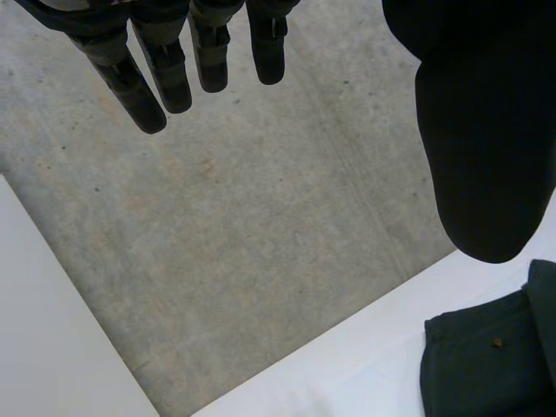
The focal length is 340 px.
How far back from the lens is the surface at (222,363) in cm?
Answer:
approximately 67.7cm
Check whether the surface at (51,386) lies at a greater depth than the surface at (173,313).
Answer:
no
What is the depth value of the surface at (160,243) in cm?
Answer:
approximately 64.3cm
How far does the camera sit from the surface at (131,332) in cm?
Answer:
approximately 64.5cm
